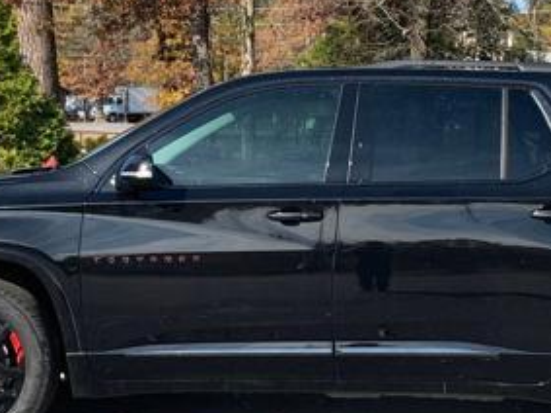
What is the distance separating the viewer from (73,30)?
24718 mm

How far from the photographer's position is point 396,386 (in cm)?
529

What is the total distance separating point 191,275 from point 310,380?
0.75 metres

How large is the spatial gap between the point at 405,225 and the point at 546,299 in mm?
740

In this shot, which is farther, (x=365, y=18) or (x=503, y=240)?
(x=365, y=18)

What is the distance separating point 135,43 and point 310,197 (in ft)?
63.3

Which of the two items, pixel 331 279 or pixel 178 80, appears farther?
pixel 178 80

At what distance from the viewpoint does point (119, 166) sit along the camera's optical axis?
5.36m

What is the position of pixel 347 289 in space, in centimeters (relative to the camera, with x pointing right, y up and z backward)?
(33, -38, -522)

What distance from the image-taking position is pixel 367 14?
1582 cm

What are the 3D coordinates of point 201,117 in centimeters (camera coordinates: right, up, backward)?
(-35, 42, -543)

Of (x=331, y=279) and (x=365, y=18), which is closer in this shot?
(x=331, y=279)

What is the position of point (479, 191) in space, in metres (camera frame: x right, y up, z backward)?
(0.95, 0.07, -5.22)

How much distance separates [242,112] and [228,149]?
0.19 metres

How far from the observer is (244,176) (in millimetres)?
5343

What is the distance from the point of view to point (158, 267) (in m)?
5.25

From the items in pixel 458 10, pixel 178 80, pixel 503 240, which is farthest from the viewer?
pixel 178 80

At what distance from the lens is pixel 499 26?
1589 cm

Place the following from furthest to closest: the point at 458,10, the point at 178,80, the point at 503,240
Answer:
the point at 178,80 > the point at 458,10 > the point at 503,240

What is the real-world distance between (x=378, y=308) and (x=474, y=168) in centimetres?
80

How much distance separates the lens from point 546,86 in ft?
17.8

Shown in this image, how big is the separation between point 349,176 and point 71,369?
1.59 m

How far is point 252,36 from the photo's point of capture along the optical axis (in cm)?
1947
